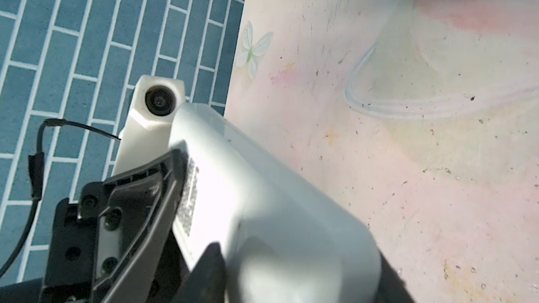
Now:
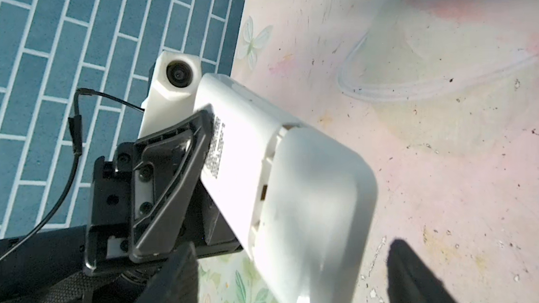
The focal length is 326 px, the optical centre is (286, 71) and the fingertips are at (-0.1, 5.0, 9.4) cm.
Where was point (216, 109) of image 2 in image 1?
[190, 148]
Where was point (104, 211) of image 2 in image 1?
[61, 268]
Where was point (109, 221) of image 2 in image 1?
[66, 281]
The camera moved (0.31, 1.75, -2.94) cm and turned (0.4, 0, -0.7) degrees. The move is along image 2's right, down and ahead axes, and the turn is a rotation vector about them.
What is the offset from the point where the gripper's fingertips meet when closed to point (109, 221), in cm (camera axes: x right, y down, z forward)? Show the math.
Same point in image 1: (66, 281)
Lens distortion: small
Corrected for the turn = (66, 281) rotated by (-0.4, 0, 0.7) degrees = (62, 282)
Disparity in y = 282 - 221 = 61 px
Pixels from centre = 282 - 71 = 211 px
Depth = (focal length * move down - pixels from centre * move ahead) / disparity = (326 * 1.75 - 211 * (-2.94)) / 61 = (570.5 - (-620.34)) / 61 = 1190.84 / 61 = 19.5 cm
Right of the camera ~ -10.6 cm
Down from the camera ~ 8.4 cm
From the fingertips = (right, down, depth) - fingertips = (-10.6, 8.4, 19.5) - (-0.1, 5.0, 9.4) = (-10.5, 3.4, 10.1) cm
Between the fingers? no
